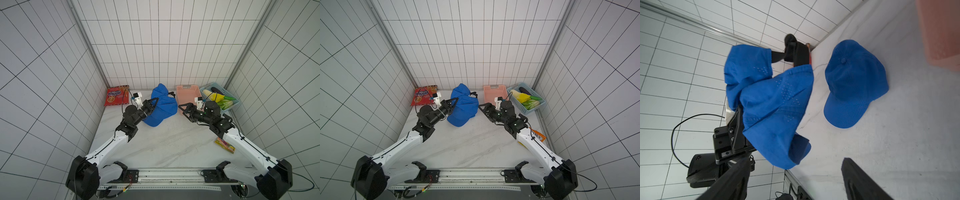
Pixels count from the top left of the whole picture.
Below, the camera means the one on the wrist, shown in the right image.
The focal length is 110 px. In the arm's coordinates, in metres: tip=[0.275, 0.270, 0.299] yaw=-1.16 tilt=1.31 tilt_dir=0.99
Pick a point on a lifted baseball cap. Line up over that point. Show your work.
Lifted baseball cap: pixel (772, 103)
Where the gripper would land: (934, 164)
Error right in the picture ≈ -0.039 m
Error up in the picture ≈ 0.066 m
Picture right, in the arm's axes = (cos(yaw), sin(yaw)) = (cos(-1.16), sin(-1.16)) = (0.399, -0.917)
Picture up, in the arm's axes = (-sin(yaw), cos(yaw)) = (0.917, 0.399)
Move = error right · picture right + error up · picture up = -0.039 · (0.399, -0.917) + 0.066 · (0.917, 0.399) = (0.045, 0.062) m
Target = tip + move = (0.275, 0.270) + (0.045, 0.062) = (0.320, 0.332) m
Distance to move = √(0.045² + 0.062²) = 0.077 m
Lined up to begin with (within 0.02 m)? 0.077 ≥ 0.02, so no
